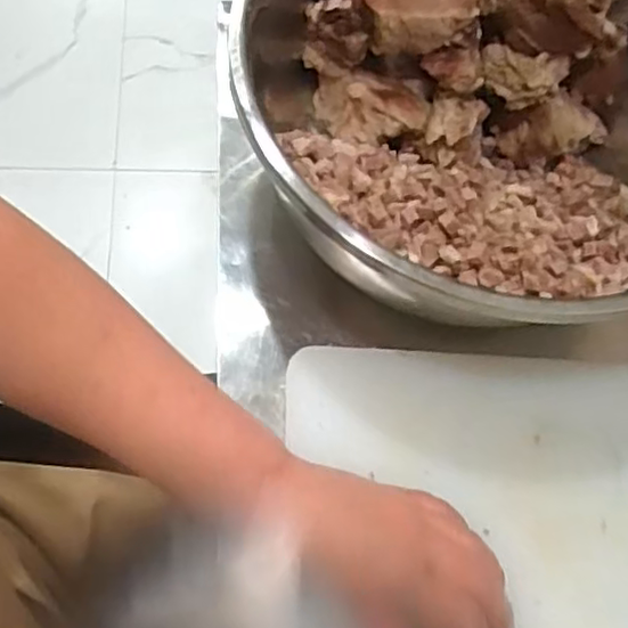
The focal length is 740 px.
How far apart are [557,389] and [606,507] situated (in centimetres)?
7.9

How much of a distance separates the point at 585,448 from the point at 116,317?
310mm

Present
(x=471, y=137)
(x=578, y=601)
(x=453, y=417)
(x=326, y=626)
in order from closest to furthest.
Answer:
(x=326, y=626) → (x=578, y=601) → (x=453, y=417) → (x=471, y=137)

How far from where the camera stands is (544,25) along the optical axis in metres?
0.564

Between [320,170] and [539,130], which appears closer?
[320,170]

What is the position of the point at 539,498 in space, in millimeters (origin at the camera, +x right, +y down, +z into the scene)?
(139, 115, 479)

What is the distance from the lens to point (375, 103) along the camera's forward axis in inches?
22.14

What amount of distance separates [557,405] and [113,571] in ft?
1.095

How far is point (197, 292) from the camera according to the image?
1.575 m

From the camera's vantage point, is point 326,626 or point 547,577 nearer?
point 326,626

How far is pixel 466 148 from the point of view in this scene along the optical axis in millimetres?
558

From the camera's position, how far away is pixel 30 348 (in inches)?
14.49

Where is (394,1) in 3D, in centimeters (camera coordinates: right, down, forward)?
(5.5, -22.0, 52.4)

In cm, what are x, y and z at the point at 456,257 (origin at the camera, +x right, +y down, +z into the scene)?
(8.5, -3.5, 45.8)

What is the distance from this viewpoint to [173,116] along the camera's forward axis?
185.1 centimetres

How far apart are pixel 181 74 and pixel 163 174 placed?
32.5 centimetres

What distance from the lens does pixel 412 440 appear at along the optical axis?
0.484 meters

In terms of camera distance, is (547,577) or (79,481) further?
(79,481)

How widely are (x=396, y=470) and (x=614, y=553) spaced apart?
5.37 inches

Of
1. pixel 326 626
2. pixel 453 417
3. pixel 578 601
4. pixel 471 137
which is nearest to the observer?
pixel 326 626

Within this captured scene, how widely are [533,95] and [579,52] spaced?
0.046 meters

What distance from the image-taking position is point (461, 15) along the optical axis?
0.512 meters

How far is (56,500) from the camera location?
527 millimetres
